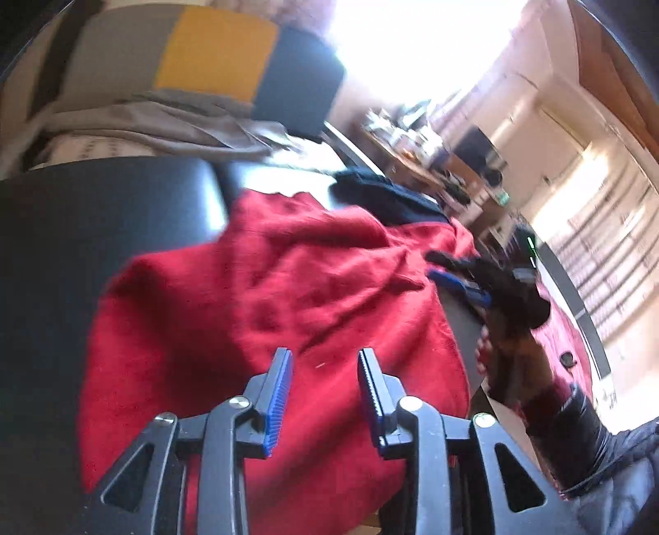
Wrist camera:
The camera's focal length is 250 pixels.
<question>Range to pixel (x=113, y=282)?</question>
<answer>18.0 centimetres</answer>
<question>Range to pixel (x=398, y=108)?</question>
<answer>137.2 centimetres</answer>
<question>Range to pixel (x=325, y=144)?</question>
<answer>95.8 centimetres</answer>
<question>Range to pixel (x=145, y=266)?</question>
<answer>17.3 centimetres</answer>
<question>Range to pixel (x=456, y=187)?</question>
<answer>173.6 centimetres</answer>
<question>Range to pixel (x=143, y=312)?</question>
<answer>17.6 centimetres</answer>
